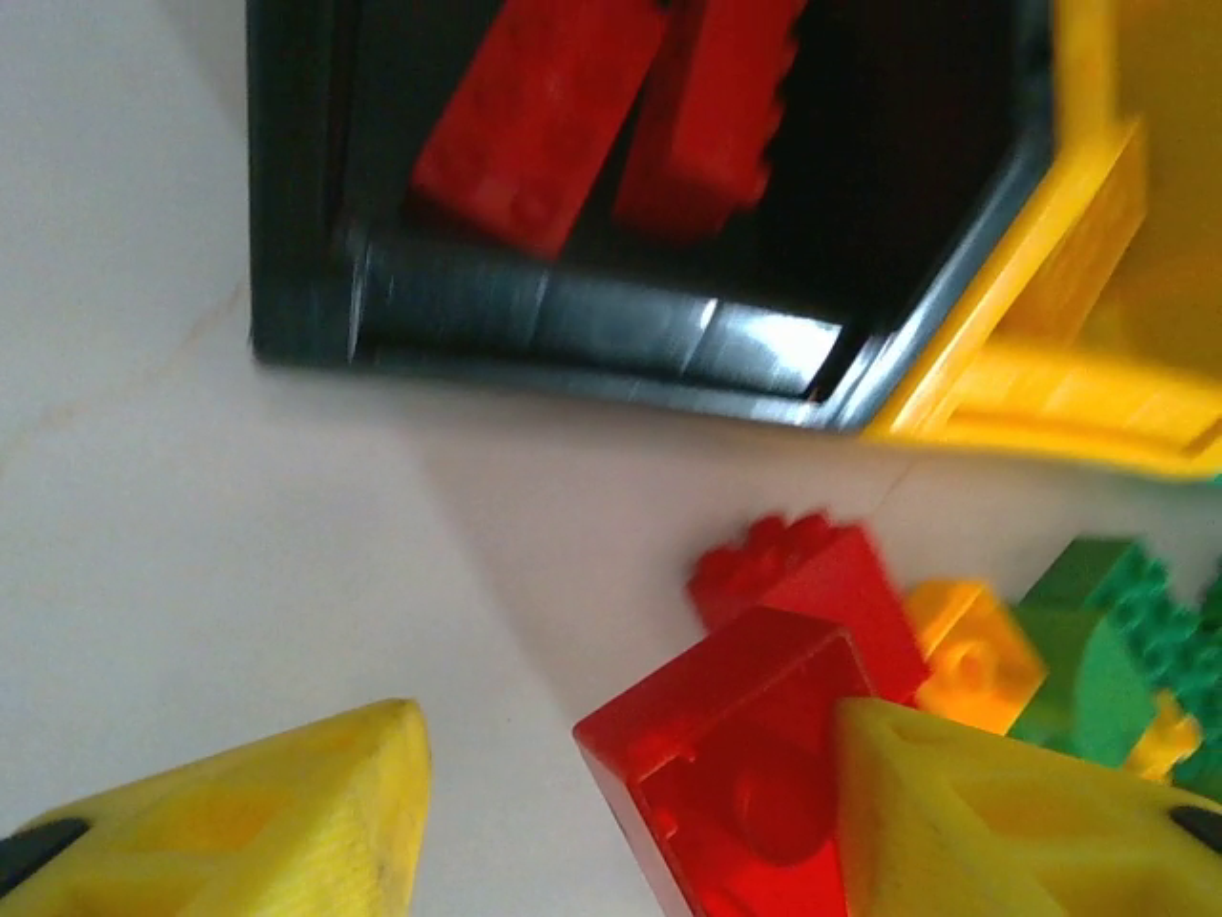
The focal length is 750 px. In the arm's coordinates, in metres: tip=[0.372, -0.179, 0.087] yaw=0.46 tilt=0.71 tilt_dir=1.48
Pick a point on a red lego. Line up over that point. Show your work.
Red lego: at (524, 134)
Spot straight below the gripper: (624, 736)
Gap right in the image ≈ 0.000 m
Gap up in the image ≈ 0.105 m
Image right, in the arm's axes = (cos(yaw), sin(yaw)) = (cos(0.46), sin(0.46)) = (0.896, 0.444)
Image up, in the arm's axes = (-sin(yaw), cos(yaw)) = (-0.444, 0.896)
Move = gap right × image right + gap up × image up = 0.000 × (0.896, 0.444) + 0.105 × (-0.444, 0.896) = (-0.047, 0.094) m
Goal = tip + move = (0.372, -0.179) + (-0.047, 0.094) = (0.325, -0.085) m
Length of the move = √((-0.047)² + 0.094²) = 0.105 m
Lined up before the move (within 0.02 m)? 0.105 ≥ 0.02, so no
